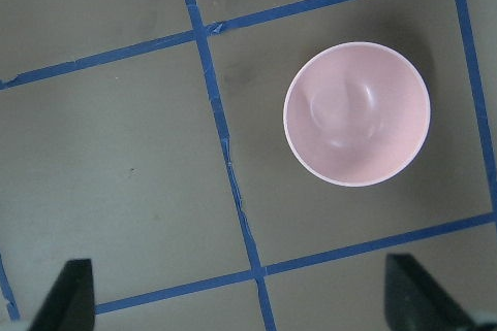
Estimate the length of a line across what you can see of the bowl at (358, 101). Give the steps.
Actual size ≈ 11.9 cm
Edges: (356, 42), (356, 186)
Size in the image = 186 − 42 = 144 px
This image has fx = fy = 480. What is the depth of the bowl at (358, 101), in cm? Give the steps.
Distance from the camera = focal length × actual size ÷ size in the image = 480 × 11.9 ÷ 144 = 39.7 cm
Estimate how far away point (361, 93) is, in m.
0.434
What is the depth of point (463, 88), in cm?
44.0
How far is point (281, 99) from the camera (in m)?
0.443
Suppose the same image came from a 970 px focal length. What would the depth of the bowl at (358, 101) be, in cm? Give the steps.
Distance from the camera = focal length × actual size ÷ size in the image = 970 × 11.9 ÷ 144 = 80.2 cm
